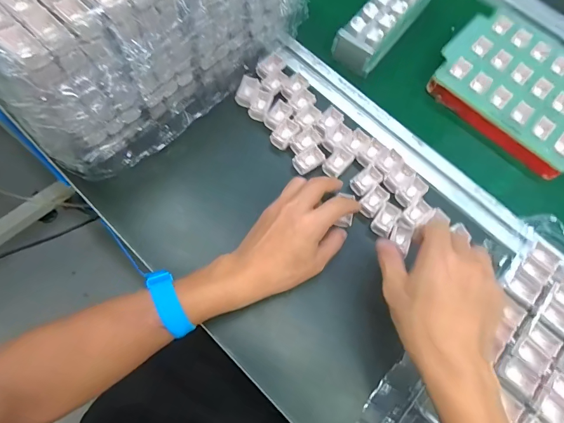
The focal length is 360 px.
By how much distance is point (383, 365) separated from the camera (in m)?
0.36

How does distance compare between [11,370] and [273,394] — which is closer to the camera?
[11,370]

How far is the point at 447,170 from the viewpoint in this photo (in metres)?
0.45

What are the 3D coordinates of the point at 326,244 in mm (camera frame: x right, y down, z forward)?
(45, 33, 368)

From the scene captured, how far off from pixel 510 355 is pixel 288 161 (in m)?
0.31

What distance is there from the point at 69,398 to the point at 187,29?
34.3 centimetres

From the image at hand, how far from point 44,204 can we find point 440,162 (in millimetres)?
1036

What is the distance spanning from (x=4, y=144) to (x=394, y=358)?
5.134ft

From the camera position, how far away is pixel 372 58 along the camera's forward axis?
1.609ft

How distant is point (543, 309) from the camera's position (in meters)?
0.39

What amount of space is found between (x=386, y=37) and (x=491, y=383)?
1.388 ft

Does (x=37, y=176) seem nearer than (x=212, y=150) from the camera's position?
No

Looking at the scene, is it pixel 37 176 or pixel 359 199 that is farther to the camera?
pixel 37 176

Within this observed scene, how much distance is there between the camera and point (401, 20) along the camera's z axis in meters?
0.50

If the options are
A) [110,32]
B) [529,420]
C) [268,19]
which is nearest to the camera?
[110,32]

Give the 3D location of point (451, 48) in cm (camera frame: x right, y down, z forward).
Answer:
(23.1, -22.2, 49.6)

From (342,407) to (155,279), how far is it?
0.707 ft

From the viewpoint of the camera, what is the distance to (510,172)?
477 millimetres

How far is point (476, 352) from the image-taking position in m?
0.27

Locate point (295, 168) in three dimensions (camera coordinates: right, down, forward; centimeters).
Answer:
(1.6, -5.0, 42.7)

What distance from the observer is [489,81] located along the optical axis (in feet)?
1.58

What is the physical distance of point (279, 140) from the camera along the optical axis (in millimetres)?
434

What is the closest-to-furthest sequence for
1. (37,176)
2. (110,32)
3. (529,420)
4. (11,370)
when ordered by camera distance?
1. (11,370)
2. (110,32)
3. (529,420)
4. (37,176)
